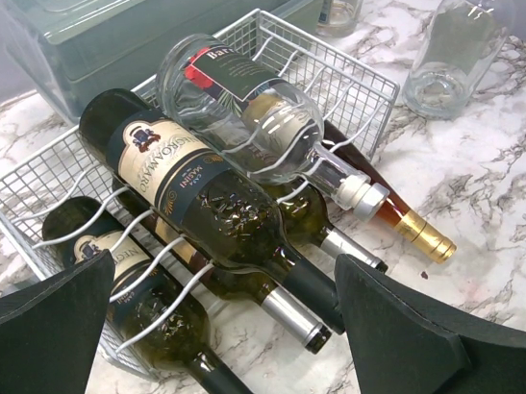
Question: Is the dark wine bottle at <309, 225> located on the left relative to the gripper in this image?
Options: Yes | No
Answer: No

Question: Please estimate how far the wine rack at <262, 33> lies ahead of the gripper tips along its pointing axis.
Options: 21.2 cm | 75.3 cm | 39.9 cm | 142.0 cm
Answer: 39.9 cm

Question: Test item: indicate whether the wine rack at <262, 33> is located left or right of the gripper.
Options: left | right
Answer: right

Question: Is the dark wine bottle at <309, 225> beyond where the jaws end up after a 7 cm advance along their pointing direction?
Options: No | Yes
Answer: Yes

